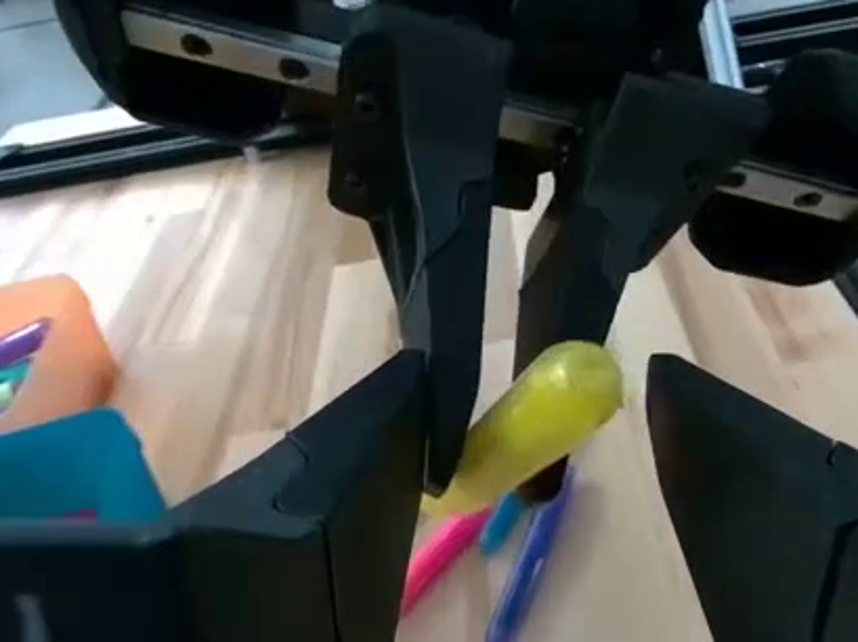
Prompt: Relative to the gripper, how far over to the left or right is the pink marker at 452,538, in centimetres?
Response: 2.7 cm to the left

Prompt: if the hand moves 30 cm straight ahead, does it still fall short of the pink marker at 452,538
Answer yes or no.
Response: no

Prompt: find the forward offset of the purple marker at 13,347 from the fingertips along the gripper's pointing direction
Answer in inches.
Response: 11.3 in

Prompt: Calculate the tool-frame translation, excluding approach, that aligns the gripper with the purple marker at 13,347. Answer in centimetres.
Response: 31.2 cm to the left, 13.7 cm down

